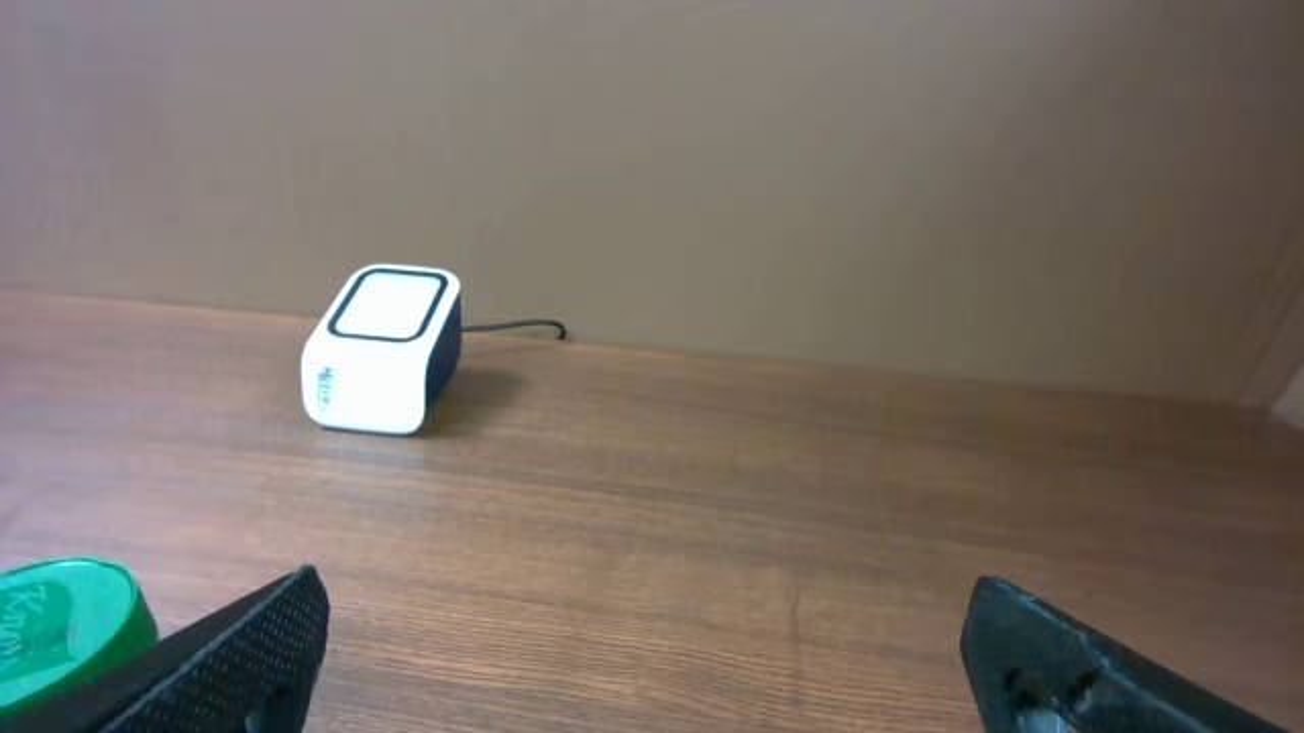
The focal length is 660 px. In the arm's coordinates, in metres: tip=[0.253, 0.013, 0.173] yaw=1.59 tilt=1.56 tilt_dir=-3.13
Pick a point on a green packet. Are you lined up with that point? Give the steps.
Green packet: at (78, 624)
Where the gripper would land if lowered straight down: below the image
Error right in the image ≈ -0.173 m
Error up in the image ≈ 0.079 m
Image right, in the arm's axes = (cos(yaw), sin(yaw)) = (cos(1.59), sin(1.59)) = (-0.019, 1.000)
Image up, in the arm's axes = (-sin(yaw), cos(yaw)) = (-1.000, -0.019)
Move = error right × image right + error up × image up = -0.173 × (-0.019, 1.000) + 0.079 × (-1.000, -0.019) = (-0.076, -0.175) m
New position = tip + move = (0.253, 0.013) + (-0.076, -0.175) = (0.177, -0.162) m
Length of the move = √((-0.076)² + (-0.175)²) = 0.191 m
Lined up (within 0.02 m)? 0.191 ≥ 0.02, so no
